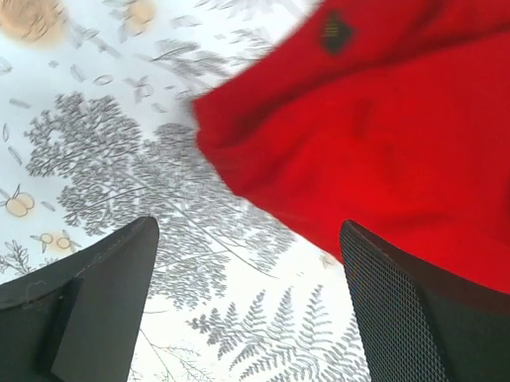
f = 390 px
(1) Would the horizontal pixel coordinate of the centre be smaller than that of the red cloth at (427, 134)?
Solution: yes
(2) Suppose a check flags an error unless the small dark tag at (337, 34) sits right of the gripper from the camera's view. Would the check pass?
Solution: yes
